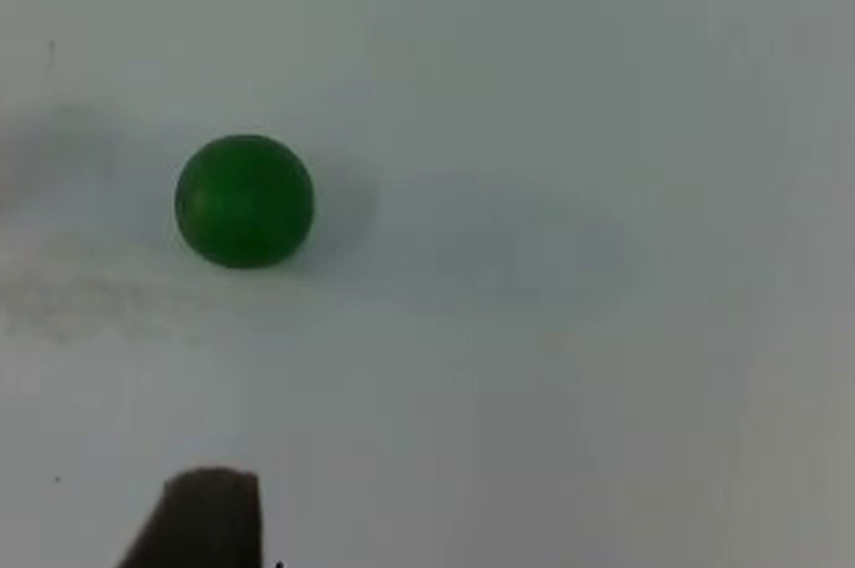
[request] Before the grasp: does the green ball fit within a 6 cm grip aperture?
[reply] Yes
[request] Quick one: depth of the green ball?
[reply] I'd estimate 49.2 cm.
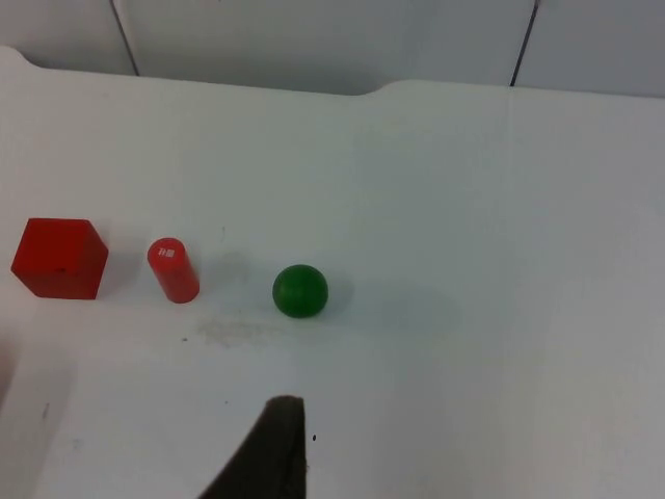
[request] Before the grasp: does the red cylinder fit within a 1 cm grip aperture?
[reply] No
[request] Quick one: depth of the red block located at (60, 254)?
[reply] I'd estimate 49.5 cm.
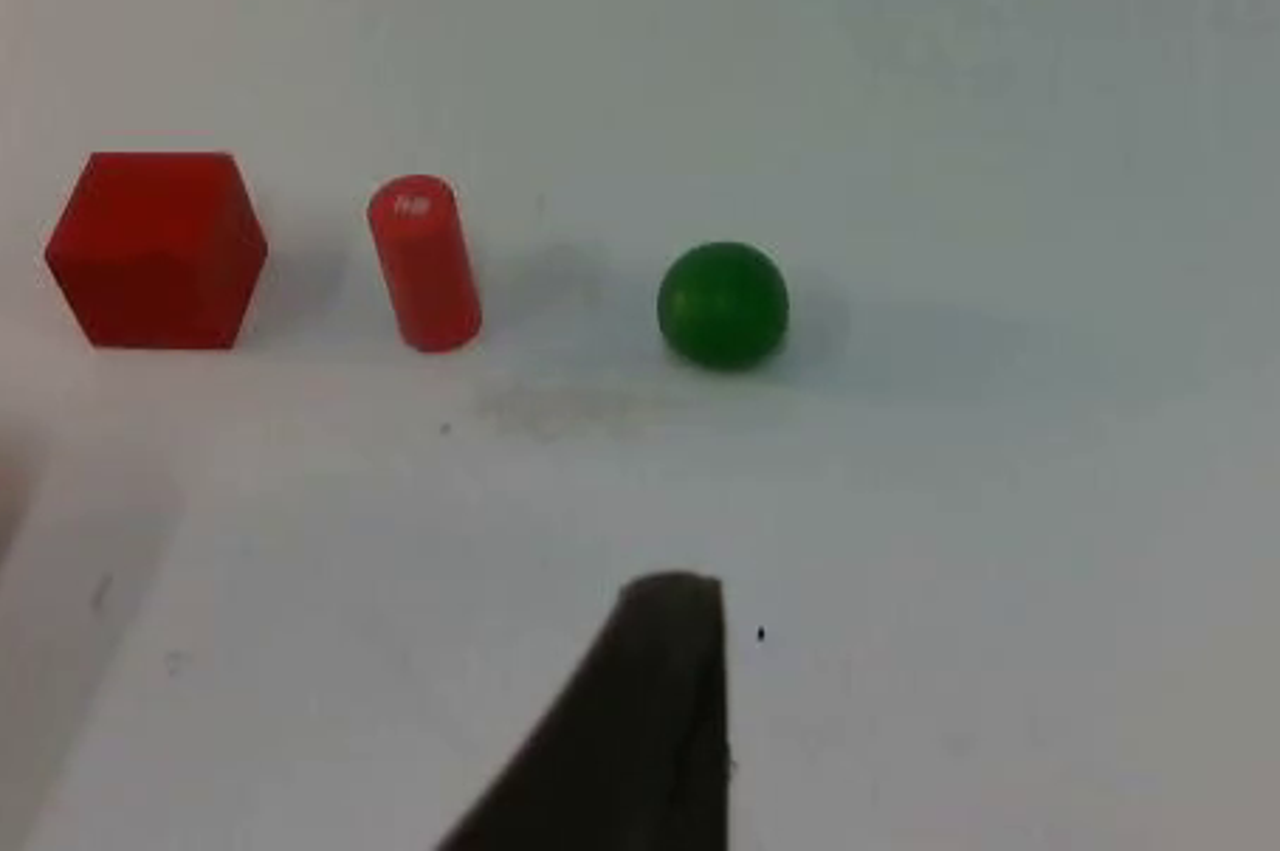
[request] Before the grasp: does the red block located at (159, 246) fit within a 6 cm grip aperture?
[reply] No
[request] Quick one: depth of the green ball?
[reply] I'd estimate 56.4 cm.
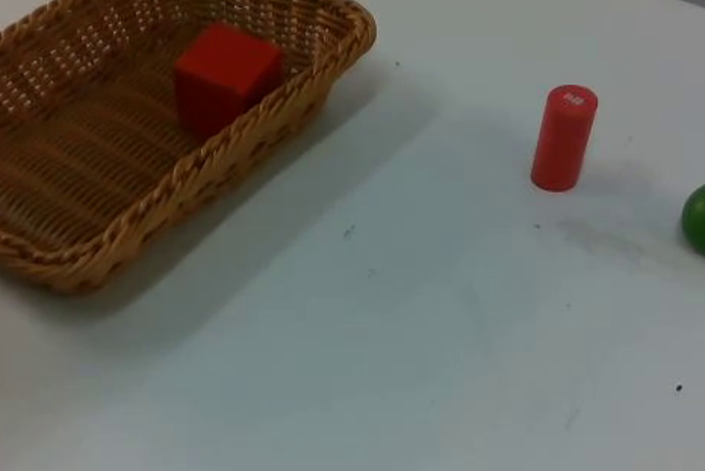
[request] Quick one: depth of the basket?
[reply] I'd estimate 60.0 cm.
